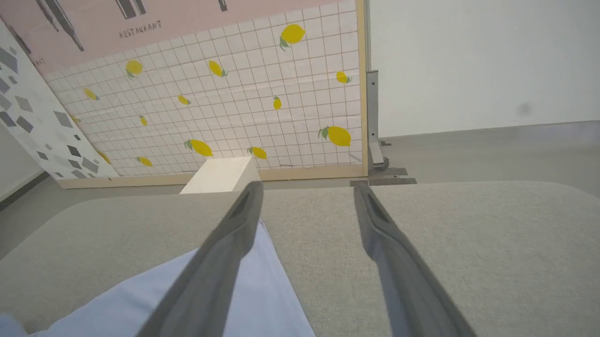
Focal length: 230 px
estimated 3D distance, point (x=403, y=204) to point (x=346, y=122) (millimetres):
518
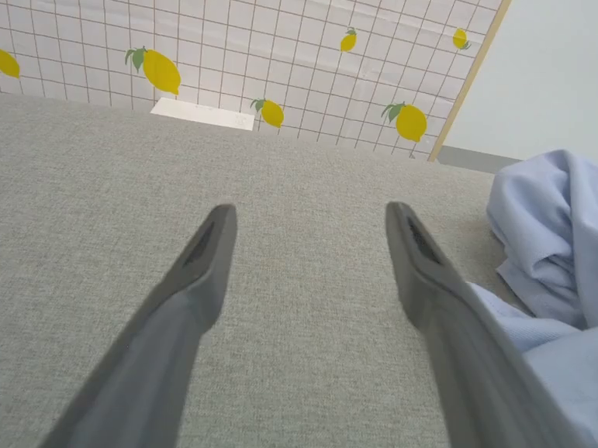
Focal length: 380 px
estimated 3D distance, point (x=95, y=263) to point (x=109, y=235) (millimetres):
23
